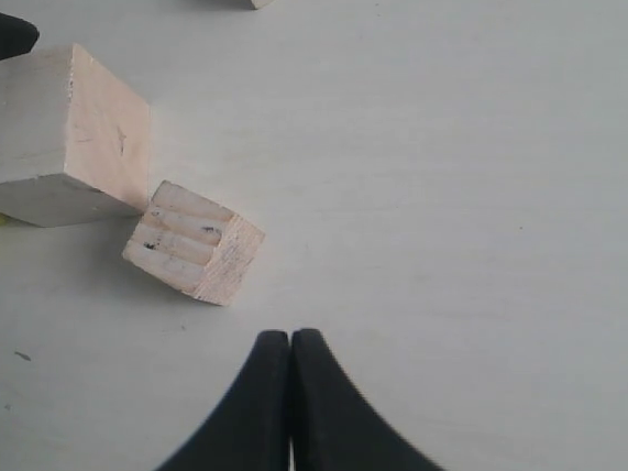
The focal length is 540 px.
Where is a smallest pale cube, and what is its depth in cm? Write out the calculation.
Location: (193, 243)
Endpoints: (143, 216), (244, 272)
Size in the image = sqrt((244 - 143)**2 + (272 - 216)**2) = 115 px
Actual size ~ 6.6 cm
Distance from the camera = focal length * actual size / size in the image = 540 * 6.6 / 115 = 31.0 cm
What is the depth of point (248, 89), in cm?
36.0
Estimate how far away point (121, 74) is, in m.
0.40
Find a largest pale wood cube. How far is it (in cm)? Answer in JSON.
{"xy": [51, 150], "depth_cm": 29.0}
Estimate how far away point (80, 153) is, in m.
0.30
